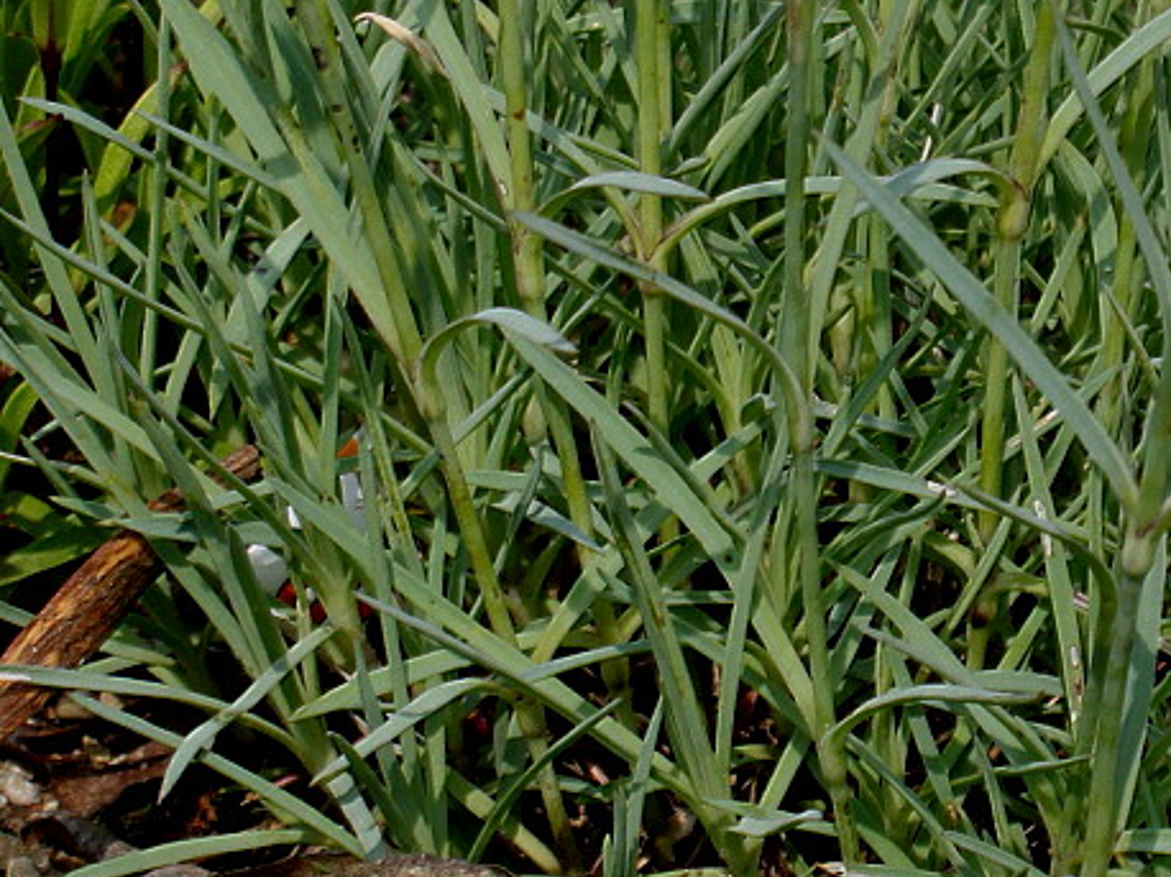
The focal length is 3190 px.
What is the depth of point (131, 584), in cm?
35.9
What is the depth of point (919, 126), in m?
0.400
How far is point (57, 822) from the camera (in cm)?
36.6
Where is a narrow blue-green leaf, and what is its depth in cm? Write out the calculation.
Position in the image: (998, 325)
Opposite edges: (839, 149), (1133, 497)
Span in the image = √((1133 − 839)² + (497 − 149)²) = 456 px
Actual span ≈ 3.9 cm
Distance from the camera = focal length × actual span ÷ span in the image = 3190 × 3.9 ÷ 456 = 27.3 cm
